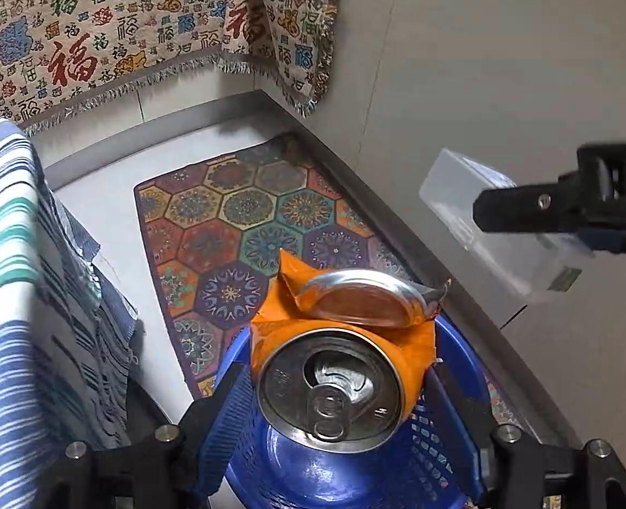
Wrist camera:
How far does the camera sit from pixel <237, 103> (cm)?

~89.7 cm.

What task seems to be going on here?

The gripper seems to be putting a crushed can into a blue basket or taking it out.

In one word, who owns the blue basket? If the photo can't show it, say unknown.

Unknown

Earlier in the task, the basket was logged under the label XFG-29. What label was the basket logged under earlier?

The basket was logged under the label XFG-29.

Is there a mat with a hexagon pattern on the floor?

Yes, there is.

